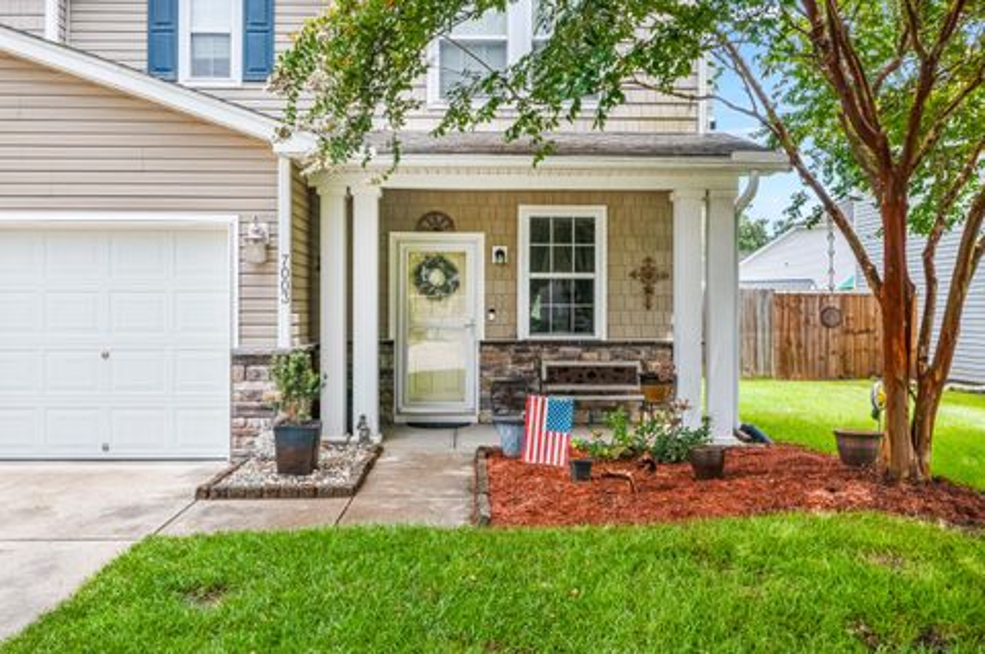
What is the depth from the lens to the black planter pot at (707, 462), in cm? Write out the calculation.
Opposite edges: (689, 461), (725, 461)
Real span across the line of sight ~ 27.9 cm
Span in pixels = 725 - 689 = 36 px
Focal length ~ 750 px
Distance = focal length * real span / span in pixels = 750 * 27.9 / 36 = 581.2 cm
